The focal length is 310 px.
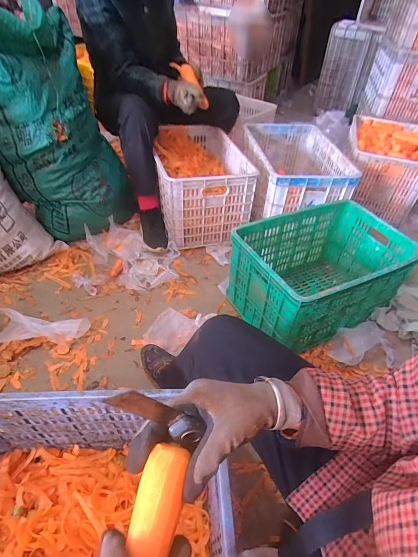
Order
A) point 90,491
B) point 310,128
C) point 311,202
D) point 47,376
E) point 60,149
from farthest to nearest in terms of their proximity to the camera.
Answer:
point 310,128 > point 311,202 > point 60,149 > point 47,376 > point 90,491

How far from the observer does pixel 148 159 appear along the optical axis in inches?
49.00

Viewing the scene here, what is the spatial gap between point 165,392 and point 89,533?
0.322 m

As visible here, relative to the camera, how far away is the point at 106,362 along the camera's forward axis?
0.877 metres

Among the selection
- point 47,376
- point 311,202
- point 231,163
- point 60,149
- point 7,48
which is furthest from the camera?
point 231,163

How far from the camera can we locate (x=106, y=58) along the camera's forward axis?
1.295m

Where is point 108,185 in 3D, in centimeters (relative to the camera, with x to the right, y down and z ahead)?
(-36.9, -31.6, 127.4)

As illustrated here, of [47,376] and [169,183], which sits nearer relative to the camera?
[47,376]

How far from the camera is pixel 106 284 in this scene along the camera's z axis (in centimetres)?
111.6

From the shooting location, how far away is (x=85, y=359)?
87.6 cm

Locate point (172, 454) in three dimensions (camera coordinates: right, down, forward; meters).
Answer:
(-0.031, 0.155, 0.241)

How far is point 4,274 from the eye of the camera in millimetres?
1132

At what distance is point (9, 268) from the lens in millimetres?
1122

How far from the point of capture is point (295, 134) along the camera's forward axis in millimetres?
1602

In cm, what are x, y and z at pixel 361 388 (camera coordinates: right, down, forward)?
(17.1, 12.6, 31.5)

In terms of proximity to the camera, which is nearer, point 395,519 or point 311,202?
point 395,519

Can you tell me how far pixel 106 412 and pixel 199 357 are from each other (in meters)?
0.260

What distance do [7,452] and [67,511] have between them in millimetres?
195

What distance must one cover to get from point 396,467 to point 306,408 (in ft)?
0.312

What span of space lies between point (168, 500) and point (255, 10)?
261.7cm

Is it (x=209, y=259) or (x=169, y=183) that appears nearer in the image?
(x=169, y=183)

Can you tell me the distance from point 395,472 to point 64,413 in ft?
1.798

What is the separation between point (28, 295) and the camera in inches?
42.44
